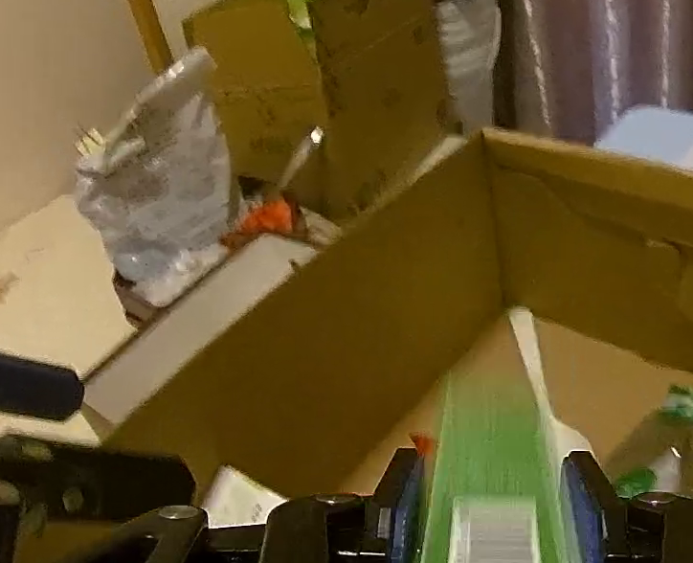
1. What's the camera depth reading for the barcode at (495, 553)?
[A] 4 inches
[B] 2 inches
A
2. What's the camera depth reading for the box at (322, 332)?
[A] 13 inches
[B] 23 inches
A
3. What's the camera depth reading for the spot at pixel (540, 168)?
[A] 15 inches
[B] 4 inches
[C] 8 inches
[D] 28 inches
A
4. What's the camera depth reading for the spot at pixel (292, 82)?
[A] 91 inches
[B] 43 inches
[C] 20 inches
[D] 9 inches
B
5. What's the camera depth reading for the spot at pixel (94, 42)?
[A] 59 inches
[B] 102 inches
A
